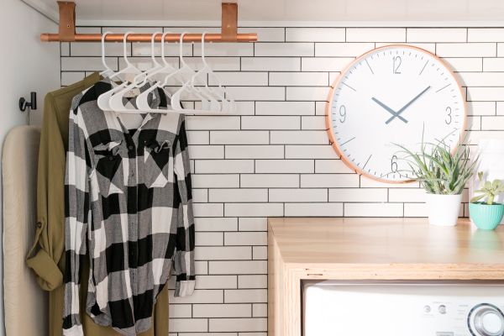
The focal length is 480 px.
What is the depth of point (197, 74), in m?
1.710
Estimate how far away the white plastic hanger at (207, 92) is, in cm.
178.4
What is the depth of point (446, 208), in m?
1.765
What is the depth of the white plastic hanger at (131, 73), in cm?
152.0
